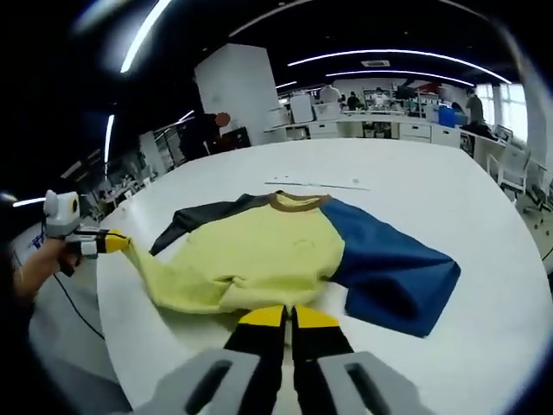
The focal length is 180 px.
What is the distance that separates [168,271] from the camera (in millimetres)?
206

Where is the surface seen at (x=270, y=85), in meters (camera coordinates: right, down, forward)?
(-0.287, -2.611, 2.738)

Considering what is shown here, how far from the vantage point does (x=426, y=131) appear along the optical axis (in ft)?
4.590

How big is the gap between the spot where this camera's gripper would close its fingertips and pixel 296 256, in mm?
124

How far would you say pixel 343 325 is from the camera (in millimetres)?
158

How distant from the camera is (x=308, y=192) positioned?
0.422 meters

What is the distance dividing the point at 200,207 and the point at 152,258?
220 millimetres

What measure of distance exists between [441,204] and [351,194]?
20.3cm

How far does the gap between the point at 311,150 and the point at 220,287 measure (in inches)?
28.43

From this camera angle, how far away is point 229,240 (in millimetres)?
319

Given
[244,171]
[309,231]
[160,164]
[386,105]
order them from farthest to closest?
[160,164]
[386,105]
[244,171]
[309,231]

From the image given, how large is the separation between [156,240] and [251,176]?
1.241ft

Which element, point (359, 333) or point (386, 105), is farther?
point (386, 105)

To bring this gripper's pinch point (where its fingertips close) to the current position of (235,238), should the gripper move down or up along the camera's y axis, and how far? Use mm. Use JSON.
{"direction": "up", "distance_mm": 26}

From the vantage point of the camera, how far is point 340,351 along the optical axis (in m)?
0.062

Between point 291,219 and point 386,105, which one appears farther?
point 386,105

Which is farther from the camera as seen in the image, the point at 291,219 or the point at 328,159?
the point at 328,159

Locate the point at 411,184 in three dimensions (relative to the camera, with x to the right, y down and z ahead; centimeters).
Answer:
(29.9, -9.0, 35.2)

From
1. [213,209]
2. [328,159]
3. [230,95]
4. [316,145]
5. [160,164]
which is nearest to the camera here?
[213,209]

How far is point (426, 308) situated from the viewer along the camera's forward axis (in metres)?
0.130

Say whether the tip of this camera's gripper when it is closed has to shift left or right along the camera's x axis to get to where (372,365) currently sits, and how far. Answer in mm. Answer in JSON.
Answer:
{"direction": "right", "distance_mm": 21}

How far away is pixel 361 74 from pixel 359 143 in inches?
224.79

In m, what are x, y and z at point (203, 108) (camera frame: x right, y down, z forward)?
(-1.536, -2.120, 2.651)

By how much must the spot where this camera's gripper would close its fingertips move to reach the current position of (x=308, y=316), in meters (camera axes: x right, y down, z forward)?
(0.001, -0.001, -0.033)

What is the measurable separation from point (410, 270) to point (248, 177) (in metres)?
0.569

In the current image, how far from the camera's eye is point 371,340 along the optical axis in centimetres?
13.5

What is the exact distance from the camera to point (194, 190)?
26.48 inches
